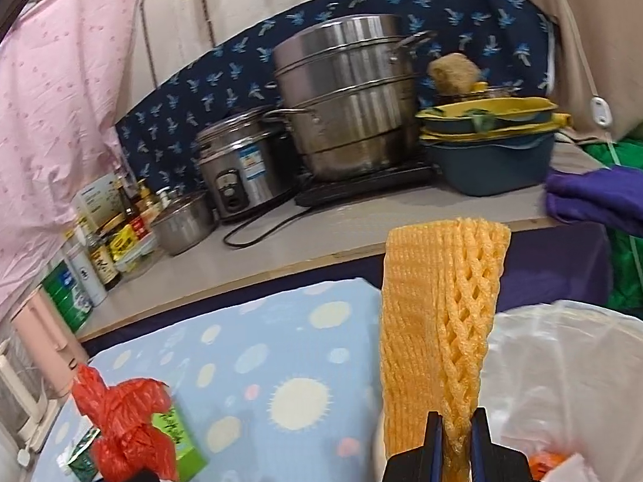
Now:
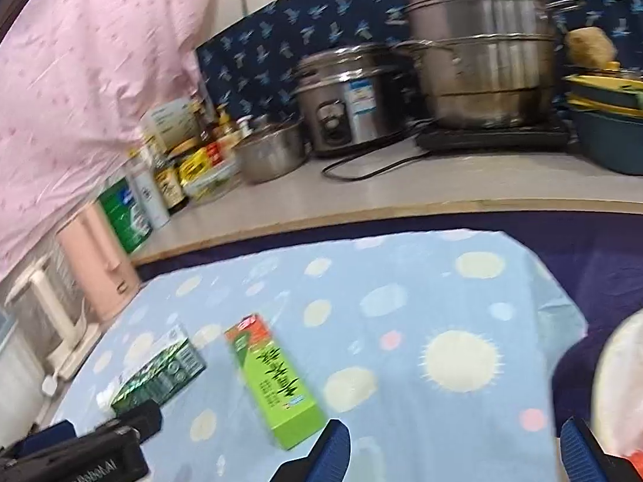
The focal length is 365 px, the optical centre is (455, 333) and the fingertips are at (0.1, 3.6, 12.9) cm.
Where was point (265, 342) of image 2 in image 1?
[165, 403]
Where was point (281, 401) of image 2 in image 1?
[172, 448]
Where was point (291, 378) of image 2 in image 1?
[179, 430]
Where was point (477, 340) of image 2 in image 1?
[315, 384]
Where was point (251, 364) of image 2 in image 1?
[155, 422]
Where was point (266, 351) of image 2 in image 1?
[166, 411]
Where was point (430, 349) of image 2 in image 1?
[276, 396]
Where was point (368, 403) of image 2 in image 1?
[234, 444]
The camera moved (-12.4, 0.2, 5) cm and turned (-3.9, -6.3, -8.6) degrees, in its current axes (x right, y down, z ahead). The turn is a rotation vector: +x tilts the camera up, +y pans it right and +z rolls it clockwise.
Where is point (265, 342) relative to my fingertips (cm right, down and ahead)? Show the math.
In image 1: (165, 403)
Lens distortion: too large to triangulate
Estimated depth ≈ 28.5 cm
Right of the camera ≈ -16.5 cm
Down from the camera ≈ 0.8 cm
From the fingertips = (right, down, depth) − fingertips = (-16.5, 0.8, 28.5) − (0.1, 3.6, 12.9) = (-16.6, -2.8, 15.6) cm
Between the fingers? no
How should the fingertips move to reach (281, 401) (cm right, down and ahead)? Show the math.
In image 1: (172, 448)
Lens distortion: too large to triangulate
Estimated depth ≈ 23.7 cm
Right of the camera ≈ -12.5 cm
Down from the camera ≈ 4.9 cm
From the fingertips = (right, down, depth) − fingertips = (-12.5, 4.9, 23.7) − (0.1, 3.6, 12.9) = (-12.6, 1.3, 10.8) cm
Between the fingers? no
